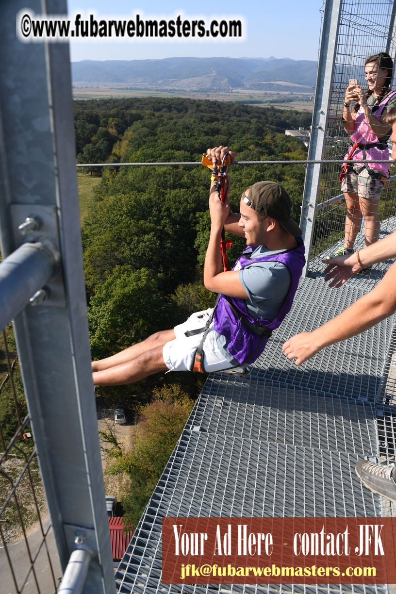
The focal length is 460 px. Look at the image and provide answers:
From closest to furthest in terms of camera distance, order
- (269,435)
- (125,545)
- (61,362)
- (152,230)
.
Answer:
(61,362)
(269,435)
(125,545)
(152,230)

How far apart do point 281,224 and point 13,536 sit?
66.1 ft

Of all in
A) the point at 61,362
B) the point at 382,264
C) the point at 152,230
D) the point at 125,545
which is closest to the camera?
the point at 61,362

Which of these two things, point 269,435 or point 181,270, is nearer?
point 269,435

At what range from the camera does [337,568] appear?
271 cm

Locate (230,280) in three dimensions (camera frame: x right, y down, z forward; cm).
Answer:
(21, -10, 294)

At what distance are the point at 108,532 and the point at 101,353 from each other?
2250 centimetres

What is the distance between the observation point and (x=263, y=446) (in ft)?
11.8

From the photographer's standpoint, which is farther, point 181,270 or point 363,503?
point 181,270

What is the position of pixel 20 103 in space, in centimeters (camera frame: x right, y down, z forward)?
(-34, -37, 89)

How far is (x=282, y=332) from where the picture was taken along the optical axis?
503 centimetres

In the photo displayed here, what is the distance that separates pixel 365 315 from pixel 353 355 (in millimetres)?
2843

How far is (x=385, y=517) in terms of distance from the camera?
299cm

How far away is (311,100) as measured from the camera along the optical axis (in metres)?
5.05

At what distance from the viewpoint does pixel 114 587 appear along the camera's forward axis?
1.42 m

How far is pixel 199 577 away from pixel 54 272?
240 cm

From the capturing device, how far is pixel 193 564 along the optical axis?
2.71 meters

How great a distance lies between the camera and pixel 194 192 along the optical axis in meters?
36.4

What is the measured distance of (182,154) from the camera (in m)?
48.4

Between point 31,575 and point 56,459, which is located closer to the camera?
point 56,459

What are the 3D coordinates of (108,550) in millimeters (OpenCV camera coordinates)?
(-260, 734, 1349)

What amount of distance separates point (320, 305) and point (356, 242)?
2132 millimetres

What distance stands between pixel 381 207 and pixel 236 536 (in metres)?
8.49
